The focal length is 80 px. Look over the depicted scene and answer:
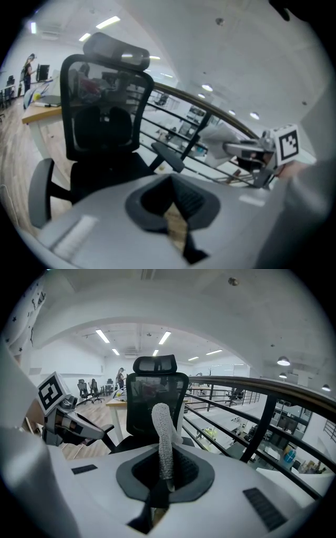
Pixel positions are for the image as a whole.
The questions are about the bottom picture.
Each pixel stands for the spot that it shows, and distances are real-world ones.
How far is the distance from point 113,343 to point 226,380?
5.439m

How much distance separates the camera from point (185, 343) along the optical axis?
3495 mm

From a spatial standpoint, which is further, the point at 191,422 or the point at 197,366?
the point at 197,366

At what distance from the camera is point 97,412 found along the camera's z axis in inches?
81.87

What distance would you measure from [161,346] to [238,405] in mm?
5041

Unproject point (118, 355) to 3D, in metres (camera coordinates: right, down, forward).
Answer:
(-3.616, -3.517, 4.529)

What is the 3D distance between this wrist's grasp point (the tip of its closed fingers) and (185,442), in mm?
351

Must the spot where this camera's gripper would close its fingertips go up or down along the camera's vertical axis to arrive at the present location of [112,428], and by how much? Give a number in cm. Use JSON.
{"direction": "down", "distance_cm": 12.1}

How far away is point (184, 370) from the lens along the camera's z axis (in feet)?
17.561

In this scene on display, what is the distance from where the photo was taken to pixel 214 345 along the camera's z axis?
3.230 m

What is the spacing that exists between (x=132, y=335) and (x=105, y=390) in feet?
11.985

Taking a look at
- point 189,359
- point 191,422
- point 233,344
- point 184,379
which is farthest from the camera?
point 189,359

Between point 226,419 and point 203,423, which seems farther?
point 226,419

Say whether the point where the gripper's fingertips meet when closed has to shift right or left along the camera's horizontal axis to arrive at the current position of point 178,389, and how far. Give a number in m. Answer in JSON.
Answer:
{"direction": "right", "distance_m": 0.074}

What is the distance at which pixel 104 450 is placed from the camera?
89.0 centimetres

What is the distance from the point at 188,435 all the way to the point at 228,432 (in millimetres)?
643

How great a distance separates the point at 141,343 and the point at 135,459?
5151mm

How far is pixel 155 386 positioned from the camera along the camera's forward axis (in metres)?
0.596

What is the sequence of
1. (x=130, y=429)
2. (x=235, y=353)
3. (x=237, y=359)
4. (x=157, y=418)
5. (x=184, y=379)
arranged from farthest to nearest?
(x=237, y=359)
(x=235, y=353)
(x=130, y=429)
(x=184, y=379)
(x=157, y=418)

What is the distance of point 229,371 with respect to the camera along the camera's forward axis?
383.9 centimetres

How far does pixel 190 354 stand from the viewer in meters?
4.623

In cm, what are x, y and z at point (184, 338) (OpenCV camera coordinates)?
(73.4, -314.6, 308.0)

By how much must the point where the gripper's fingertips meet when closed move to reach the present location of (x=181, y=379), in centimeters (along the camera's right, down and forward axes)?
(10.0, -23.6, 44.8)

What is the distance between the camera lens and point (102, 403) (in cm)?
293.9

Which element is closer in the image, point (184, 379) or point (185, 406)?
point (184, 379)

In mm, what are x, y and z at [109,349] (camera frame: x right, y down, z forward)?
(-3868, -3540, 3792)

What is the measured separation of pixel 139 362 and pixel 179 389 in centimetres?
40.0
